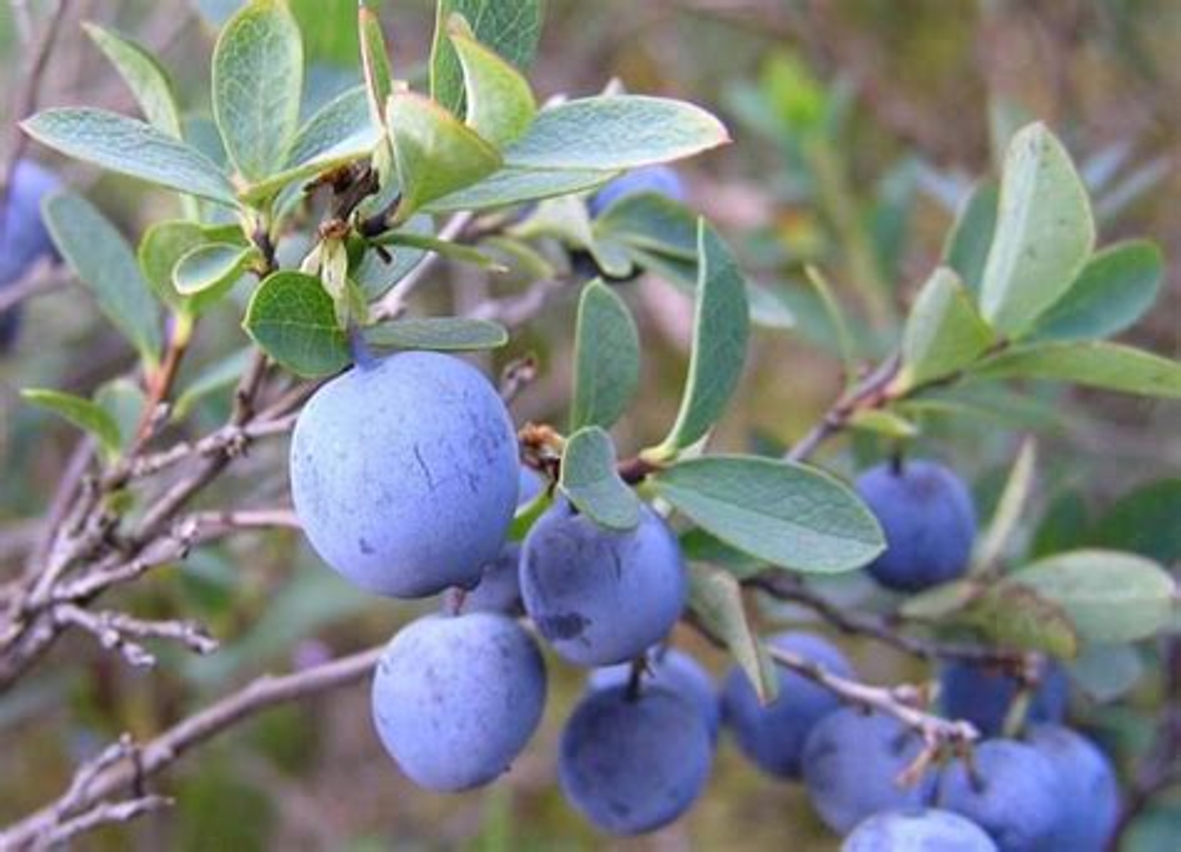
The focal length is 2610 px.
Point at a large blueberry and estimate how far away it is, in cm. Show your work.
Pixel: (407, 474)
Edge pixels: (404, 352), (407, 596)
Size in the image = √((407 - 404)² + (596 - 352)²) = 244 px
Actual size ≈ 1.0 cm
Distance = focal length · actual size / size in the image = 2610 · 1.0 / 244 = 10.7 cm
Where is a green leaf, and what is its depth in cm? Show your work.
Pixel: (776, 511)
Edge pixels: (656, 474), (883, 546)
Size in the image = √((883 - 656)² + (546 - 474)²) = 238 px
Actual size ≈ 1.2 cm
Distance = focal length · actual size / size in the image = 2610 · 1.2 / 238 = 13.2 cm
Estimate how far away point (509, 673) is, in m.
0.126
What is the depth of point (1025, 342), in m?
0.149
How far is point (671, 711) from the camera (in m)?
0.141
